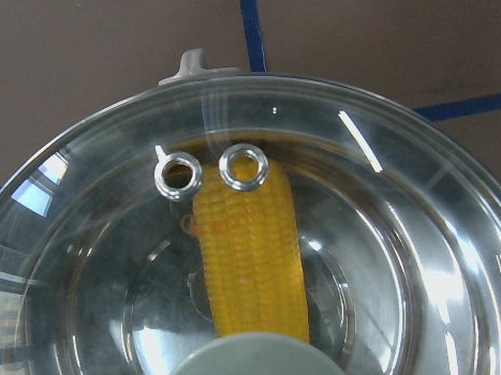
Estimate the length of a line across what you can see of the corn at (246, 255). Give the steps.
Real size ≈ 4.6 cm
Endpoints: (203, 261), (298, 248)
Apparent size = √((298 - 203)² + (261 - 248)²) = 96 px
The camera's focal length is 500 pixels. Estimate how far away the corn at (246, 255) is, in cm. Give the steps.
Depth = focal length × real size / apparent size = 500 × 4.6 / 96 = 24.0 cm
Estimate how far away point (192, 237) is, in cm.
27.5
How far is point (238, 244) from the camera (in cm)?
22.9
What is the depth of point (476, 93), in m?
0.310
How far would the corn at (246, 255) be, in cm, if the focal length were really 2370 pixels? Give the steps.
Depth = focal length × real size / apparent size = 2370 × 4.6 / 96 = 113.6 cm
